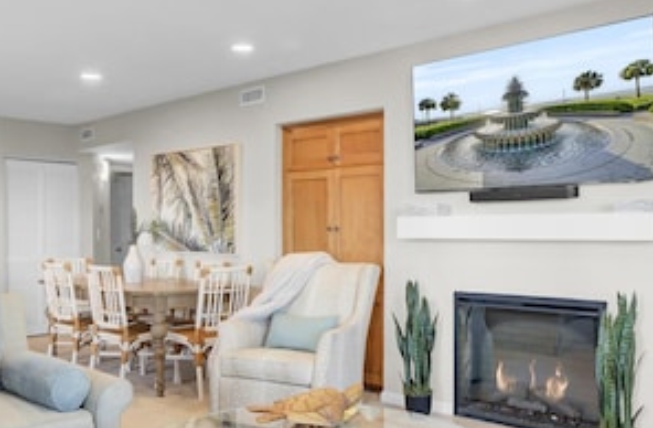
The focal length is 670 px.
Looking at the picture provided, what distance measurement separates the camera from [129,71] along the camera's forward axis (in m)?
5.07

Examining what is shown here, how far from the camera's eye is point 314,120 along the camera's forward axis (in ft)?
16.6

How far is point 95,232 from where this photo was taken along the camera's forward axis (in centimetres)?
789

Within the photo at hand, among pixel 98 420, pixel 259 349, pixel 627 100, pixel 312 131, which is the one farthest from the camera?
pixel 312 131

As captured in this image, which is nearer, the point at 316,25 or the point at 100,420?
the point at 100,420

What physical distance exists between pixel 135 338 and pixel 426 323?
84.0 inches

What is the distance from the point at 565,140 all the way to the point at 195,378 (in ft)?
10.6

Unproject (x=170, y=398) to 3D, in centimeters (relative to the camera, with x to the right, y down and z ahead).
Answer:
(-107, 127, 455)

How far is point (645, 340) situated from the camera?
11.2 feet

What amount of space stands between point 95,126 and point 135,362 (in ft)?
8.98

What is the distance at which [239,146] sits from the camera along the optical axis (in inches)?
217

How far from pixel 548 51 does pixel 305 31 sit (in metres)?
1.40

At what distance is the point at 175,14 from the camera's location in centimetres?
377

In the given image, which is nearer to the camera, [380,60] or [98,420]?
[98,420]

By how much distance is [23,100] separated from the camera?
6064 mm

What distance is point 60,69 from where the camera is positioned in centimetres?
499

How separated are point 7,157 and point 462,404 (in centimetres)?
522

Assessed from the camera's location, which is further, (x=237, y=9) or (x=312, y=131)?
(x=312, y=131)

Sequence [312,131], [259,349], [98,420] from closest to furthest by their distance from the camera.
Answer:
[98,420]
[259,349]
[312,131]

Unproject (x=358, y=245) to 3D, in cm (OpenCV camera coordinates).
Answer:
(23, 24, 487)

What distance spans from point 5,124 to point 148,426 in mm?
4282

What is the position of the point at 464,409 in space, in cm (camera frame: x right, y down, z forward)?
(84, 119, 407)

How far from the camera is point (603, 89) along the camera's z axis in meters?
3.57
